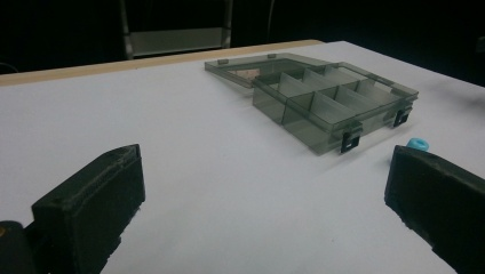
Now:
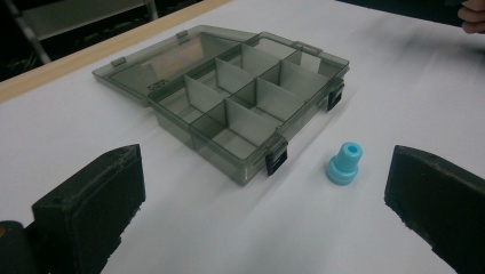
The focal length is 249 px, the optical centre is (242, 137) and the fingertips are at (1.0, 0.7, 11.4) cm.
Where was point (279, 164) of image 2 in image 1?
[350, 148]
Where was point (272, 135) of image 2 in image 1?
[353, 117]
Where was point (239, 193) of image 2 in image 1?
[315, 159]
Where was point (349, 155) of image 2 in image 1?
[417, 145]
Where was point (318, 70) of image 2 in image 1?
[390, 92]
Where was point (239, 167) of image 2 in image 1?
[325, 132]
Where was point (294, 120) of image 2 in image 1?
[369, 116]
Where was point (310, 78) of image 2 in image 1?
[383, 94]
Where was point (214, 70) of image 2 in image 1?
[301, 78]
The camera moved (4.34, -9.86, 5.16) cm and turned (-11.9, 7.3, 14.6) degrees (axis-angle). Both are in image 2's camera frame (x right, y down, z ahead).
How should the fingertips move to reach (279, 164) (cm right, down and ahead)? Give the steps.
In image 1: (350, 148)
Lens distortion: small
With the camera's turn undone = (350, 148) rotated by (11.9, -7.3, -14.6) degrees = (309, 74)
Parallax in y = 74 - 164 = -90 px
Pixels from centre = 74 - 137 = -63 px
Depth = (focal length * move down - pixels from centre * move ahead) / parallax = (249 * (-9.86) - (-63) * 5.16) / (-90) = (-2455.14 - (-325.08)) / (-90) = -2130.06 / (-90) = 23.7 cm
Right of the camera = (x - centre x) * depth / focal length = (279 - 242) * 23.7 / 249 = 3.5 cm
Down from the camera = (y - centre y) * depth / focal length = (164 - 137) * 23.7 / 249 = 2.6 cm
From the fingertips = (right, down, depth) - fingertips = (3.5, 2.6, 23.7) - (1.0, 0.7, 11.4) = (2.5, 1.9, 12.3) cm
Is that point where the fingertips would close? no
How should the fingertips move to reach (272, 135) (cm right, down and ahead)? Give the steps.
In image 1: (353, 117)
Lens distortion: small
With the camera's turn undone = (353, 117) rotated by (11.9, -7.3, -14.6) degrees = (306, 42)
Parallax in y = 42 - 135 = -93 px
Pixels from centre = 42 - 137 = -95 px
Depth = (focal length * move down - pixels from centre * move ahead) / parallax = (249 * (-9.86) - (-95) * 5.16) / (-93) = (-2455.14 - (-490.2)) / (-93) = -1964.94 / (-93) = 21.1 cm
Right of the camera = (x - centre x) * depth / focal length = (272 - 242) * 21.1 / 249 = 2.5 cm
Down from the camera = (y - centre y) * depth / focal length = (135 - 137) * 21.1 / 249 = -0.2 cm
From the fingertips = (right, down, depth) - fingertips = (2.5, -0.2, 21.1) - (1.0, 0.7, 11.4) = (1.5, -0.9, 9.7) cm
Is that point where the fingertips would close? no
